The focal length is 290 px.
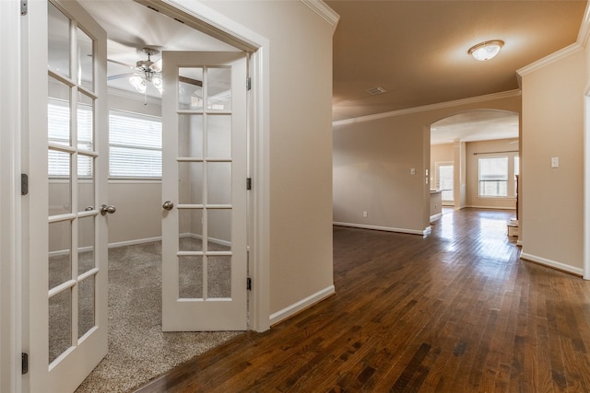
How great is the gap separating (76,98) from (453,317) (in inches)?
115

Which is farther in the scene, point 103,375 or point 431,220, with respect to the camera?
point 431,220

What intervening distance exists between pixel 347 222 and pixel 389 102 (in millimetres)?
2918

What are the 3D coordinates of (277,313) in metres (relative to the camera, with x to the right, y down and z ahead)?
(-0.14, 0.89, 2.18)

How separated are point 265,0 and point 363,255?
3.42m

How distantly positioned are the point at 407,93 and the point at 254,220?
4.23m

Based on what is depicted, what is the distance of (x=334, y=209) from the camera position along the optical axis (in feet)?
23.1

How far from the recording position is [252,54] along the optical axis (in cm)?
203

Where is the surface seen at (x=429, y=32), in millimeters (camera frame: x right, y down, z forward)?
(1429, -1749, 3045)

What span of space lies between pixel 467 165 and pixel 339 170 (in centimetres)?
728

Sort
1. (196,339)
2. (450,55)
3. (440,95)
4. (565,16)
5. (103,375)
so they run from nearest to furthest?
(103,375) < (196,339) < (565,16) < (450,55) < (440,95)

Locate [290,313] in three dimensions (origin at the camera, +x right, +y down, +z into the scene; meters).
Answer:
(-0.03, 0.94, 2.29)

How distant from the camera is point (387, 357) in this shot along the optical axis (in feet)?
5.76

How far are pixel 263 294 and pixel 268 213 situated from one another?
23.1 inches

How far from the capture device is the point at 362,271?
352 centimetres

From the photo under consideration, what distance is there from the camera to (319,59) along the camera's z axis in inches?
101

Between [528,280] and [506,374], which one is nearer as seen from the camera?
[506,374]

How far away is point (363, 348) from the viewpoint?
1857 millimetres

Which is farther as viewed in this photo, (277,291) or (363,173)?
(363,173)

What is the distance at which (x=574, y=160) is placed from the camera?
11.0ft

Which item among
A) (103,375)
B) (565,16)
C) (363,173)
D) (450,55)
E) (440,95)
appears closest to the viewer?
(103,375)

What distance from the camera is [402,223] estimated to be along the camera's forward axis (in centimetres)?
608

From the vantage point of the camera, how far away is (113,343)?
6.24 ft
